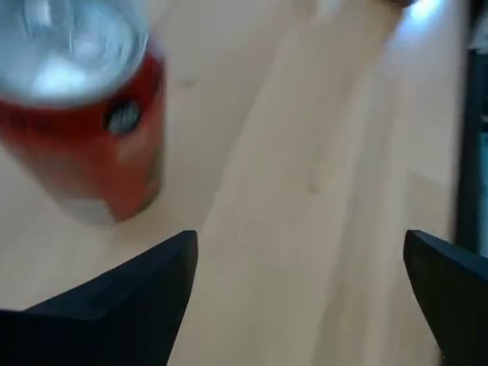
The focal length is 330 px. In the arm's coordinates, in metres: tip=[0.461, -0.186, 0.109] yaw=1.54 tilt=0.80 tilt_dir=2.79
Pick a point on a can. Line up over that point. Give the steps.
Can: at (71, 112)
Where the gripper would land: (228, 283)
Offset right in the image ≈ -0.074 m
Offset up in the image ≈ 0.035 m
Image right, in the arm's axes = (cos(yaw), sin(yaw)) = (cos(1.54), sin(1.54)) = (0.031, 1.000)
Image up, in the arm's axes = (-sin(yaw), cos(yaw)) = (-1.000, 0.031)
Move = offset right * image right + offset up * image up = -0.074 * (0.031, 1.000) + 0.035 * (-1.000, 0.031) = (-0.037, -0.073) m
New position = tip + move = (0.461, -0.186) + (-0.037, -0.073) = (0.424, -0.259) m
Distance to move = sqrt((-0.037)^2 + (-0.073)^2) = 0.082 m
Lined up to begin with (within 0.02 m)? 0.082 >= 0.02, so no
